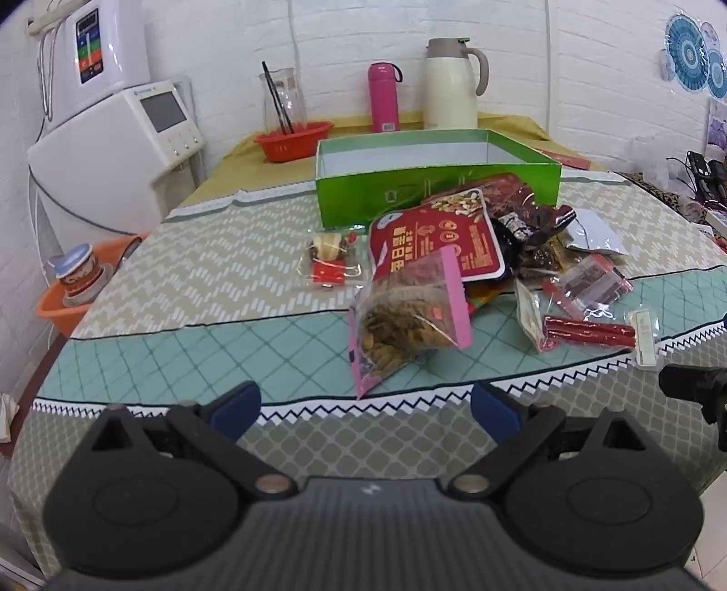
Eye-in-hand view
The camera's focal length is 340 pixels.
Taking 1000 millimeters as the threshold, is the cream jug beyond it from the camera?
no
Pixel x=176, y=184 or the white appliance at x=118, y=150, which one's closer?
the white appliance at x=118, y=150
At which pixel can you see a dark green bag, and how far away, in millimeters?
I don't see the dark green bag anywhere in the frame.
Report the depth value at pixel x=323, y=281. Give it in millimeters.
279 millimeters
Find the pink flask. Give the pixel, then the depth in millimeters.
x=384, y=98, 670 millimeters
What's the distance from my viewpoint to the red basket at x=293, y=139, in millimeters?
618 millimeters
Find the distance between pixel x=609, y=99 and the camera. Give it in millimeters.
701 millimeters
